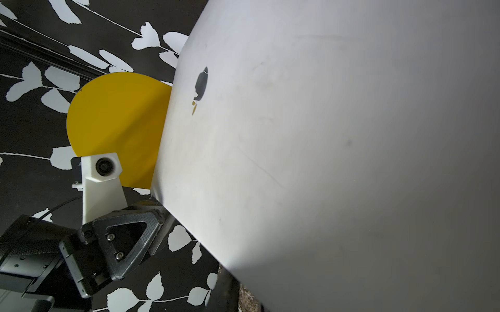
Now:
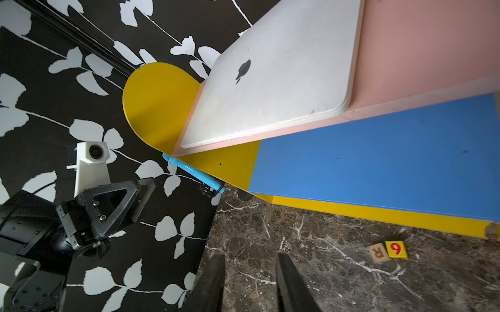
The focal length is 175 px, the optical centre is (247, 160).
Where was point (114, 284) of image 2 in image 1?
[138, 300]
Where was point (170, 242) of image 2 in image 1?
[185, 250]
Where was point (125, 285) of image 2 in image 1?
[149, 299]
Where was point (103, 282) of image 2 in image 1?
[126, 301]
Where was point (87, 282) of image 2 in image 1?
[110, 304]
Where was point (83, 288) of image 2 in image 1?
[108, 310]
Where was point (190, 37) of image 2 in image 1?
[147, 23]
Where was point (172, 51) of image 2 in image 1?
[134, 46]
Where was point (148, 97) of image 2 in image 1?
[104, 125]
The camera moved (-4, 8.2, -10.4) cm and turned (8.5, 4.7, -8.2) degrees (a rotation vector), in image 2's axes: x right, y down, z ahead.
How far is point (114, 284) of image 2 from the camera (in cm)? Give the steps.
Same point in image 1: (138, 300)
Lens distortion: small, but non-square pixels can throw off triangulation
Depth by eye ≈ 64.3 cm
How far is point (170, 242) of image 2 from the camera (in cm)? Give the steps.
Same point in image 1: (185, 250)
Lens distortion: small, but non-square pixels can throw off triangulation
Depth by eye ≈ 77.6 cm
